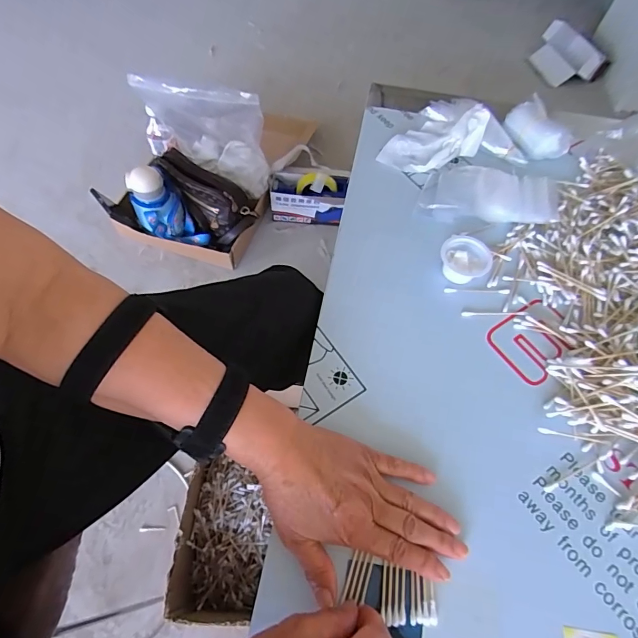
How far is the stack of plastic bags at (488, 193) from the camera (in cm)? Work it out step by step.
Endpoints: (423, 187), (557, 203)
Real span ≈ 16.4 cm
Apparent span = √((557 − 423)² + (203 − 187)²) = 135 px
Focal length ≈ 400 px
Depth = focal length × real span / apparent span = 400 × 16.4 / 135 = 48.6 cm
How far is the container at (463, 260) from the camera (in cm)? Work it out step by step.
Endpoints: (440, 259), (493, 259)
Real span ≈ 5.9 cm
Apparent span = 493 − 440 = 53 px
Depth = focal length × real span / apparent span = 400 × 5.9 / 53 = 44.5 cm
